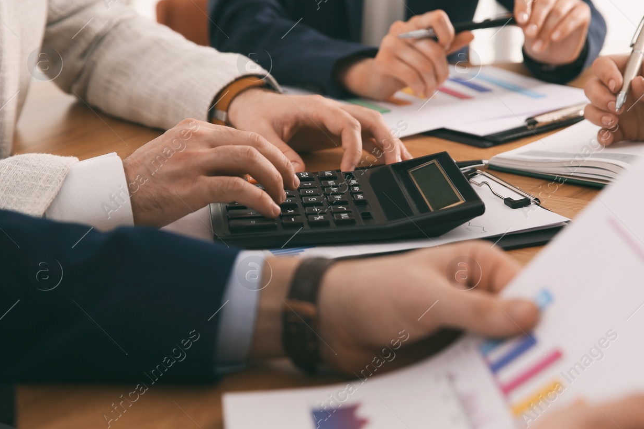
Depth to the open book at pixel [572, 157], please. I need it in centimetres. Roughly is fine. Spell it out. eighty-five centimetres
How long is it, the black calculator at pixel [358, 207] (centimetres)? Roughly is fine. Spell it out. twenty centimetres
